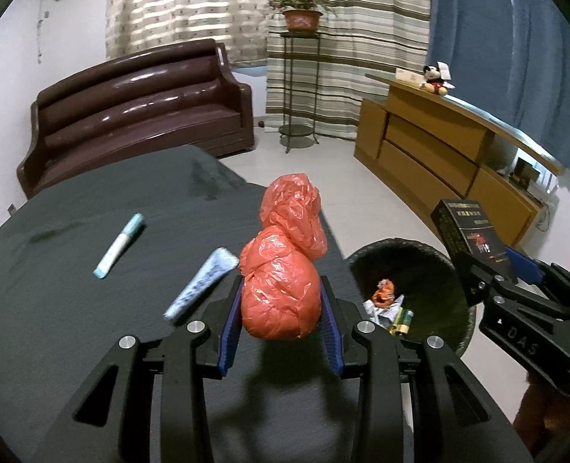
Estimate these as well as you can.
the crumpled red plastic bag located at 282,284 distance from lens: 9.7 cm
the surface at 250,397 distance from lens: 12.9 cm
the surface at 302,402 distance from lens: 12.6 cm
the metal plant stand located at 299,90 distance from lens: 172.4 cm
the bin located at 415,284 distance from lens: 39.0 cm
